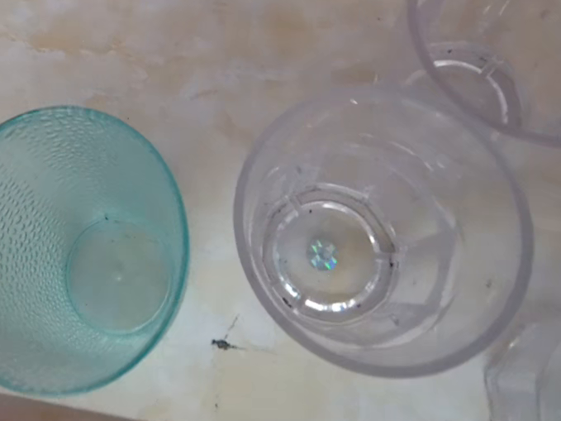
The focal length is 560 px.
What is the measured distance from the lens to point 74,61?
279 millimetres

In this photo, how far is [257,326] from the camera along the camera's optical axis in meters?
0.267

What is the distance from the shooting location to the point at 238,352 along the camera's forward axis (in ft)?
0.866

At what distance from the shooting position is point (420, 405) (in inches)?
10.59

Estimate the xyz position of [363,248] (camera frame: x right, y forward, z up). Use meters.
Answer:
(0.032, 0.276, -0.015)

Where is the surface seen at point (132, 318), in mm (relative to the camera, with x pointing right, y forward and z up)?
(-70, 261, -48)

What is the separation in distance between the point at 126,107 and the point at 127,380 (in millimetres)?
126

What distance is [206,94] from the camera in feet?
0.929

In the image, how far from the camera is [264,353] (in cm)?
26.5

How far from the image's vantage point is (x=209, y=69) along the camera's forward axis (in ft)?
0.937

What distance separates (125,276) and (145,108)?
81 millimetres

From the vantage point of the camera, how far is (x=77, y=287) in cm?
26.0

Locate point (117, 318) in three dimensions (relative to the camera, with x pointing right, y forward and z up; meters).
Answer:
(-0.077, 0.260, -0.048)

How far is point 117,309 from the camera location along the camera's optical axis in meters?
0.260

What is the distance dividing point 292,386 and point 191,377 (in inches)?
1.71

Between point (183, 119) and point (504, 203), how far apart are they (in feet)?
0.475
